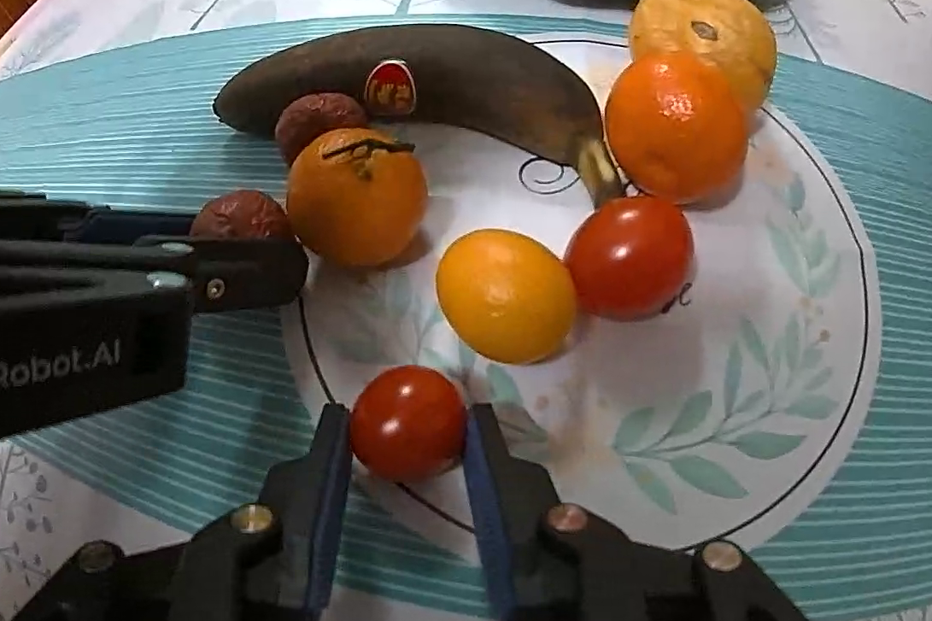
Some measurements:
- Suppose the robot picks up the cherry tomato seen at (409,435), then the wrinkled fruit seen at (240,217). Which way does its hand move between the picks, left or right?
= left
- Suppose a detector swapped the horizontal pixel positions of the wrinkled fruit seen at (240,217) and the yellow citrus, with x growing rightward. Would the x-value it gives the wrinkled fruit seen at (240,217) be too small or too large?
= too large
